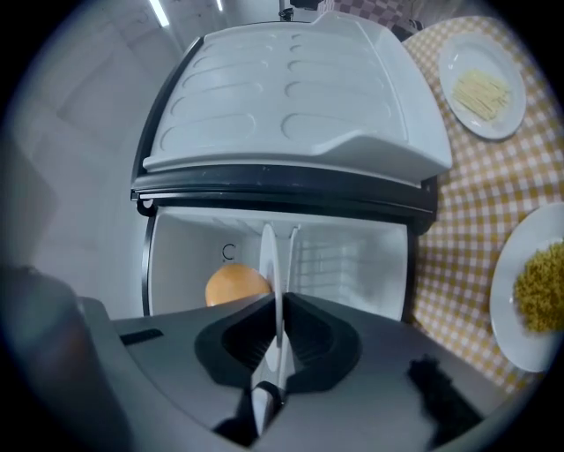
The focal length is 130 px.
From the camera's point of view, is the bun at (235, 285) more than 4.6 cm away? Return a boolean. true
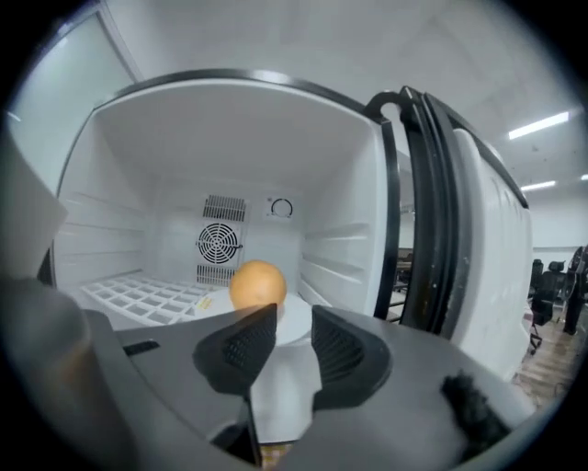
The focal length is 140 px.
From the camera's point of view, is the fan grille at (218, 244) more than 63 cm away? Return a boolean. false
